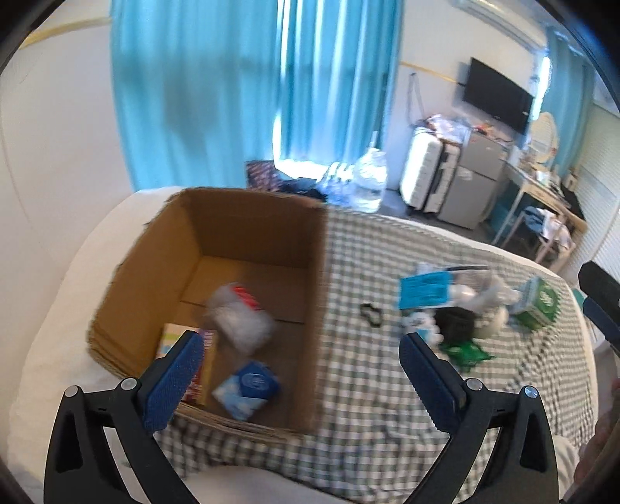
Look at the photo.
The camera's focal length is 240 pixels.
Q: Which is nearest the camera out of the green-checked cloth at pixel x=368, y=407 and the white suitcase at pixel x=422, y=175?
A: the green-checked cloth
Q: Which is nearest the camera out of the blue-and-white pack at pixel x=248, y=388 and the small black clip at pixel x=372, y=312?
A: the blue-and-white pack
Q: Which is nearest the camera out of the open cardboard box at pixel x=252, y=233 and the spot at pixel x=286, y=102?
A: the open cardboard box at pixel x=252, y=233
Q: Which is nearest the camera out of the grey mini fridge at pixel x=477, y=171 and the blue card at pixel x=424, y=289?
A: the blue card
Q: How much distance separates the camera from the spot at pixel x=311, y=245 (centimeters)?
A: It's roughly 37.6 cm from the lens.
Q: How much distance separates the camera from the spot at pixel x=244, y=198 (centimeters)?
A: Its depth is about 33.8 cm.
